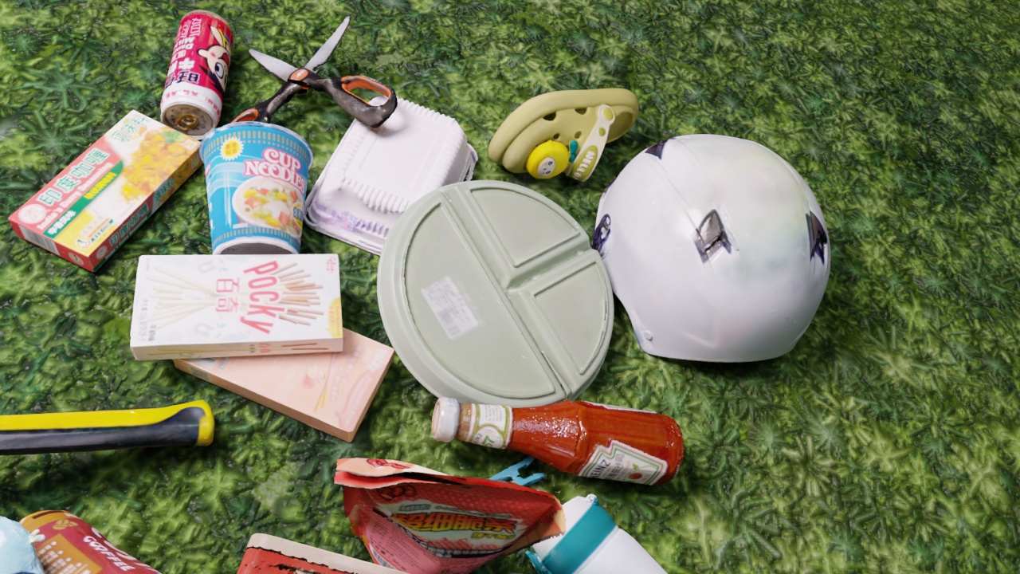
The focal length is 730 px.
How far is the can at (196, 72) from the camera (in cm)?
72.8
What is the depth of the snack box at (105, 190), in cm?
65.3
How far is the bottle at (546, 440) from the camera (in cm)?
59.5
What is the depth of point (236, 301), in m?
0.577
